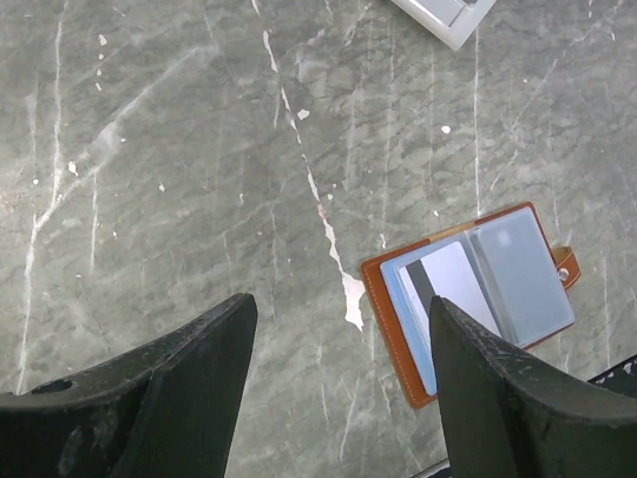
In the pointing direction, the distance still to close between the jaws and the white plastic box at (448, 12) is 27.8 cm.
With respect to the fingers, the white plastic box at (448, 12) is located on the right.
